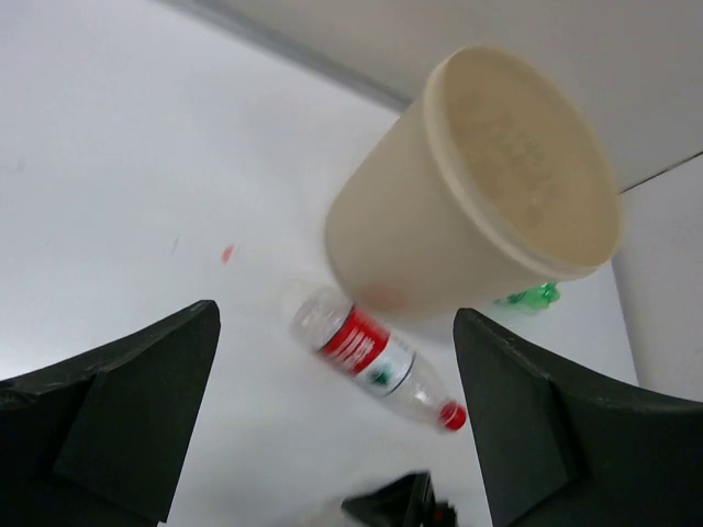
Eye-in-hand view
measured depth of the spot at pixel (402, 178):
372 millimeters.
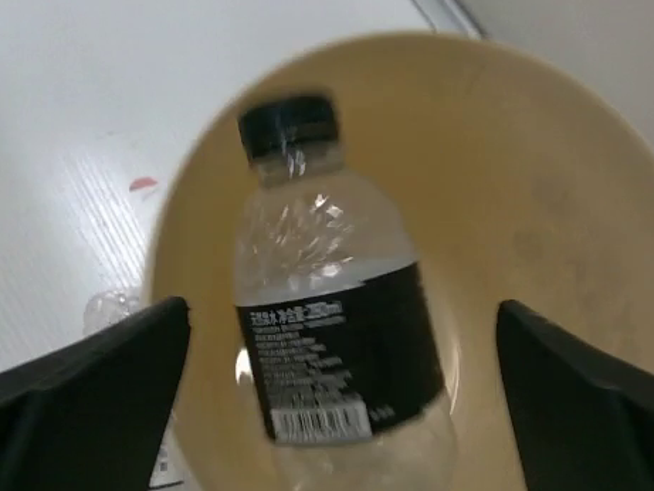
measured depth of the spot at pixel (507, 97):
260 millimeters.
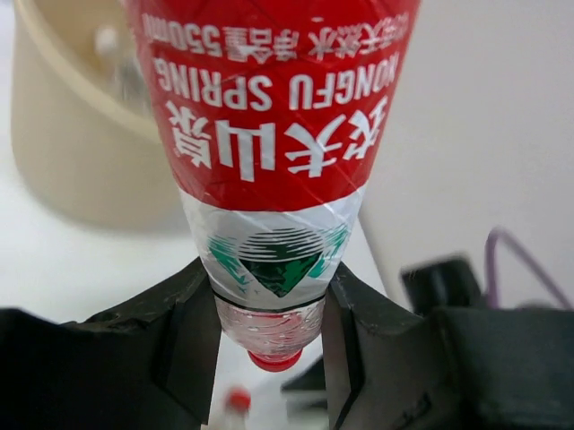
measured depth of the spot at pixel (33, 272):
376 millimeters.
